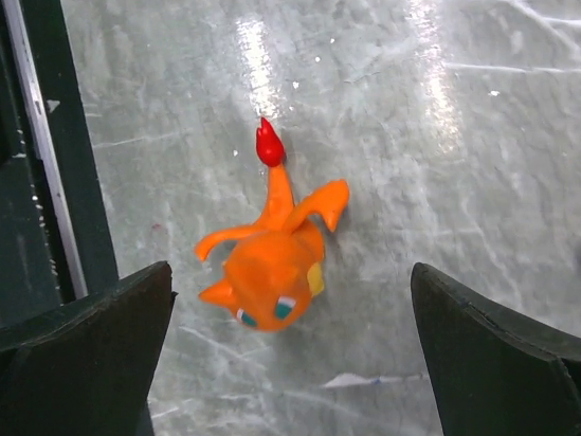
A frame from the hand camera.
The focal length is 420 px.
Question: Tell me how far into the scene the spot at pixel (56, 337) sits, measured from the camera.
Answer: Around 8.3 centimetres.

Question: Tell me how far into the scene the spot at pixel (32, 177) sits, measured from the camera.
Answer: Around 23.9 centimetres.

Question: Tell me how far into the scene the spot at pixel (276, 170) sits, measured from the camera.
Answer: Around 19.9 centimetres.

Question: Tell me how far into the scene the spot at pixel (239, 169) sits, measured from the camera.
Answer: Around 21.1 centimetres.

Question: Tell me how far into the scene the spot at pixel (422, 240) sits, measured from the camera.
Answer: Around 19.2 centimetres.

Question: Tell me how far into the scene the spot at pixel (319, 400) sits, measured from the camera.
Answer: Around 21.1 centimetres.

